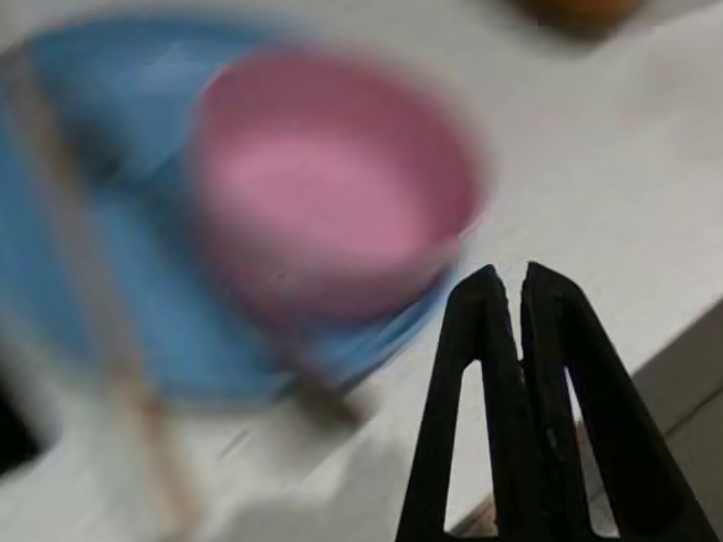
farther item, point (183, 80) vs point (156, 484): Point (183, 80).
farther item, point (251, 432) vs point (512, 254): Point (512, 254).
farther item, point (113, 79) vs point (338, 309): Point (113, 79).
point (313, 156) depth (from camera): 345mm.
